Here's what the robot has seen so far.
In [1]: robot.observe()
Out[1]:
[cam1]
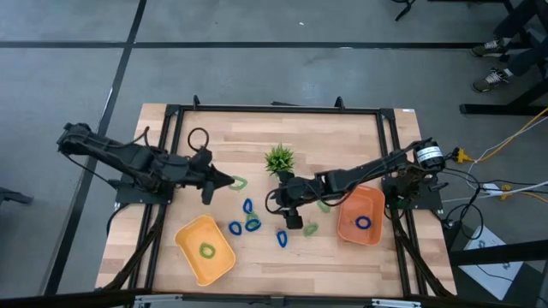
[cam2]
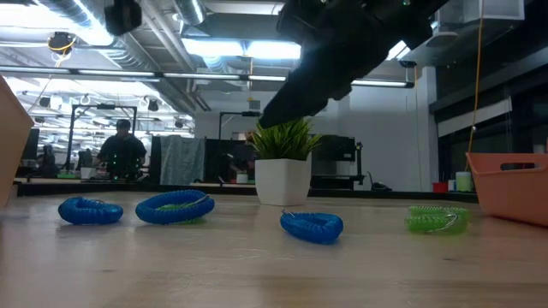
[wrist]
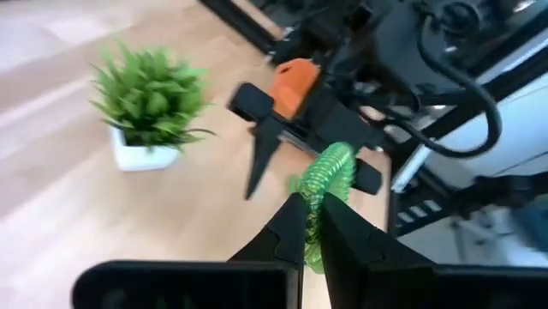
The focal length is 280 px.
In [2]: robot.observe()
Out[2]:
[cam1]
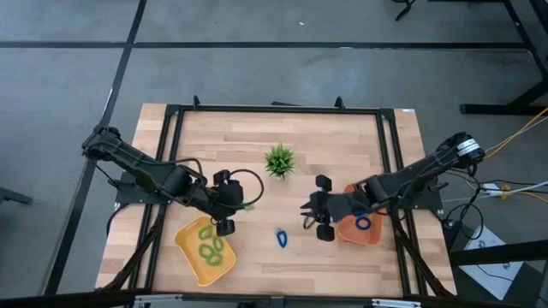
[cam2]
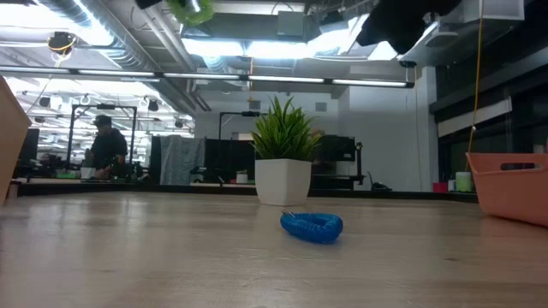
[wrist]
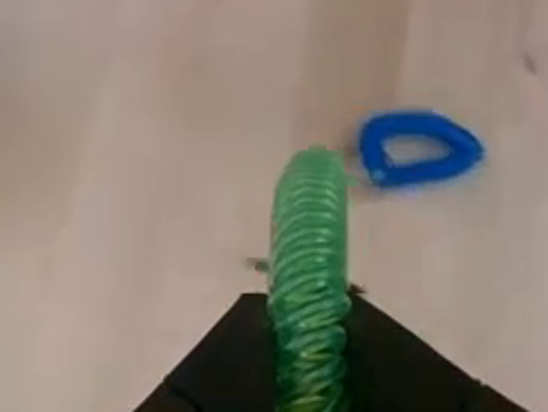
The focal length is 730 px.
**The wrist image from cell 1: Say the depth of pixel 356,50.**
0.253 meters

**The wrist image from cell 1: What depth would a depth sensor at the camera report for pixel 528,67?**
0.514 meters

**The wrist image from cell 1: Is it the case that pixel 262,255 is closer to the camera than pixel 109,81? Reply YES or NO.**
YES

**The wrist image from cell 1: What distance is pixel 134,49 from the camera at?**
0.455 meters

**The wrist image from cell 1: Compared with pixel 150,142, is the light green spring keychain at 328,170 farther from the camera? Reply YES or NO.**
NO

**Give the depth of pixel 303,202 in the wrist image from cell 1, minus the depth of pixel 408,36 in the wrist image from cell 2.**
-0.271 meters

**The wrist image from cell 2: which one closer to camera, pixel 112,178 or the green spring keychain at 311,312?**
the green spring keychain at 311,312

